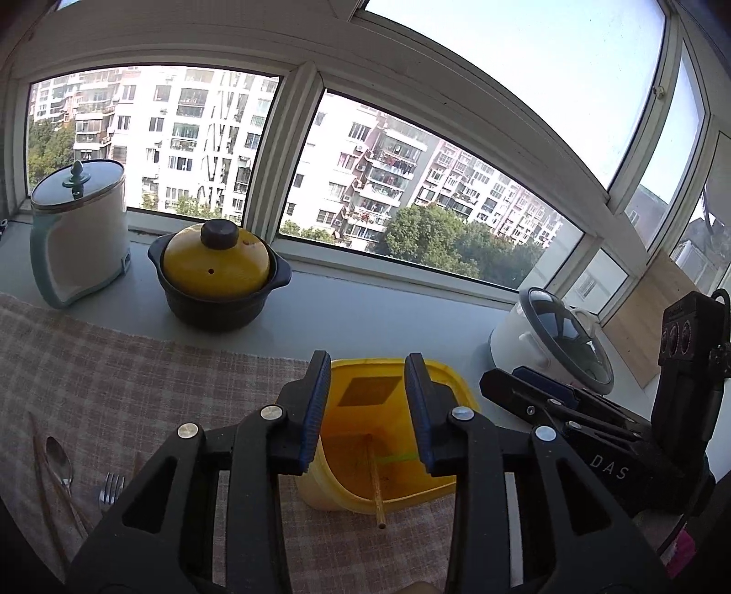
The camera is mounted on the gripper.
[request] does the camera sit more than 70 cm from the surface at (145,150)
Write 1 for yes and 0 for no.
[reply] 0
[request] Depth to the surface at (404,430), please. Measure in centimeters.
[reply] Approximately 28.0 cm
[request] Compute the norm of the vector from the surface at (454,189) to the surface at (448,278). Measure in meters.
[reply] Approximately 0.228 m
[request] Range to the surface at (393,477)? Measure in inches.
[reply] Approximately 10.5 in
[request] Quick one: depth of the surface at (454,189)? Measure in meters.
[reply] Approximately 0.532 m
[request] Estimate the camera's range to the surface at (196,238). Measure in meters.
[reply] Approximately 0.300 m
